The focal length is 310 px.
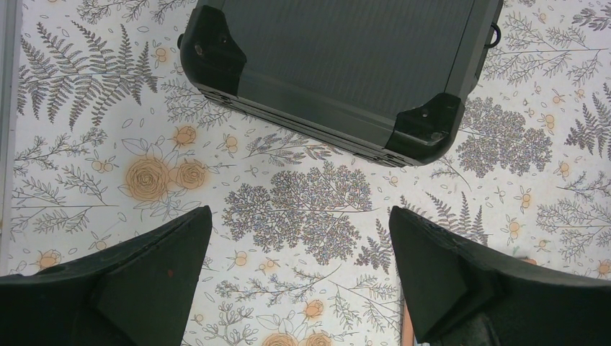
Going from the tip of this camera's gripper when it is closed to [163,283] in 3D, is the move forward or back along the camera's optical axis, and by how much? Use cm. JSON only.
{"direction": "back", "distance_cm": 5.1}

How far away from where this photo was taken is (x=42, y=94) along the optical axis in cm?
28.7

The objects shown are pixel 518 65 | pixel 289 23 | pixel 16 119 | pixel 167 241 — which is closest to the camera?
pixel 167 241

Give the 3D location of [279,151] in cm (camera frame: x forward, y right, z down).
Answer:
(31.6, -2.8, -2.5)

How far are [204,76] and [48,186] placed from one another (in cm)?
20.3

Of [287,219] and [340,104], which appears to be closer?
[340,104]

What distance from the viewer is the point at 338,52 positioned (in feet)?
0.705

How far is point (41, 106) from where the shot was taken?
0.287m

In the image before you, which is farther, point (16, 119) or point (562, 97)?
point (562, 97)

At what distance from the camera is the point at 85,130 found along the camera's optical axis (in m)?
0.292

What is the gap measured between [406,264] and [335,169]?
0.202 metres

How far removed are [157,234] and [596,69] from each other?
493mm

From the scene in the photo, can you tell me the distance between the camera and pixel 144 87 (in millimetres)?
299

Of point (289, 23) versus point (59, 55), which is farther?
point (59, 55)

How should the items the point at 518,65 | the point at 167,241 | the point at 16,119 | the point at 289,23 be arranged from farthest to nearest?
the point at 518,65 → the point at 16,119 → the point at 289,23 → the point at 167,241

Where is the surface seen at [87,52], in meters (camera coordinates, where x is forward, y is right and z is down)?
(0.292, -0.209, -0.117)

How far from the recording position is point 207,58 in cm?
21.0

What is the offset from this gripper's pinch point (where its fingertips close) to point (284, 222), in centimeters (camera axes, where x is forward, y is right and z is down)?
(16.9, -2.1, 2.8)

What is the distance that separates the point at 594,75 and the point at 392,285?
1.133ft

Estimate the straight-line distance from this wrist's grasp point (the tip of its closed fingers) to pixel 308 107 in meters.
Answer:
0.097

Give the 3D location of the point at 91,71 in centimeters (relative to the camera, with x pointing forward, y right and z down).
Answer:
(29.2, -20.6, -10.0)

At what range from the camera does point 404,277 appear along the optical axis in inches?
5.13

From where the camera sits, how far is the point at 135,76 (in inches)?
11.70

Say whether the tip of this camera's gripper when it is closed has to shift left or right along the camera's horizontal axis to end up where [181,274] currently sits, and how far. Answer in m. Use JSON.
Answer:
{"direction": "left", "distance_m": 0.043}

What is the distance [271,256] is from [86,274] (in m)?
0.257

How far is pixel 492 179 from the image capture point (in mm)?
348

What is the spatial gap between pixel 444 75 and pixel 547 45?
23.9 centimetres
